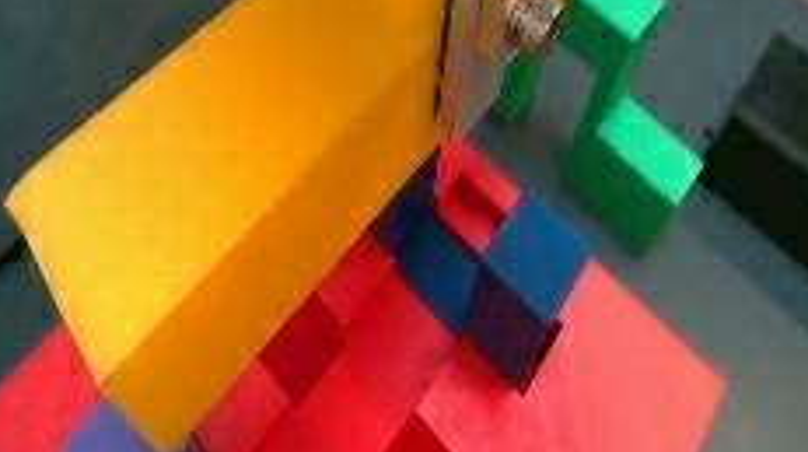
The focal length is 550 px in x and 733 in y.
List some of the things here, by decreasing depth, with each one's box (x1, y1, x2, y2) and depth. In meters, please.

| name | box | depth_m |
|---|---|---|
| green block | [493, 53, 542, 123] | 0.332 |
| green block | [563, 95, 703, 252] | 0.294 |
| blue block | [399, 214, 479, 336] | 0.268 |
| blue block | [371, 151, 441, 256] | 0.246 |
| blue block | [465, 196, 591, 389] | 0.197 |

